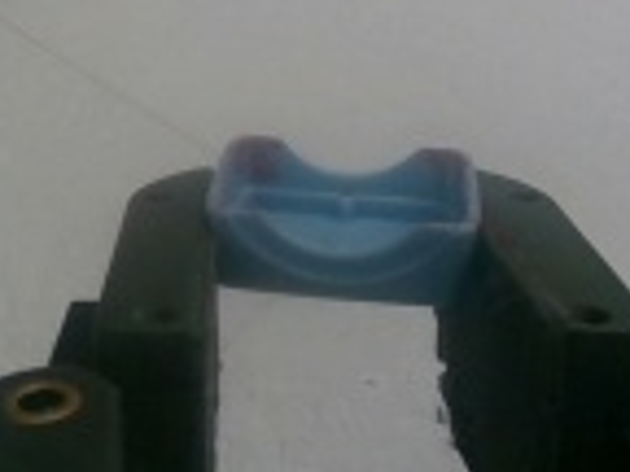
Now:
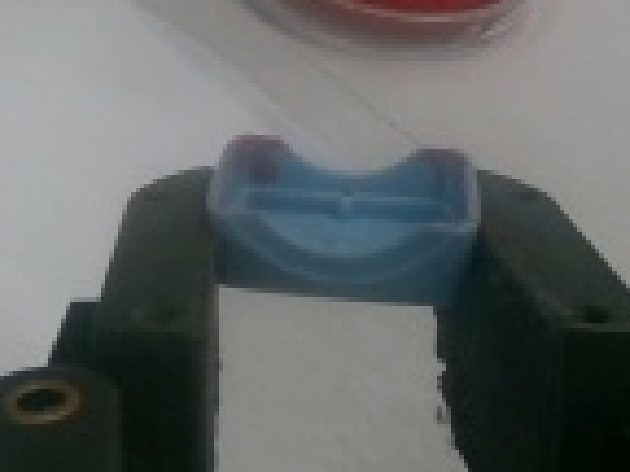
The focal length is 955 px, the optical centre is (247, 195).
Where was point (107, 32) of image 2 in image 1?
out of view
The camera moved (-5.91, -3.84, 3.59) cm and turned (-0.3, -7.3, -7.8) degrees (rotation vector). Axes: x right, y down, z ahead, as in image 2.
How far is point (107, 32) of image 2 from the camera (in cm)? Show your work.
In image 1: out of view, so can't triangulate
Depth by eye ≈ 21.4 cm
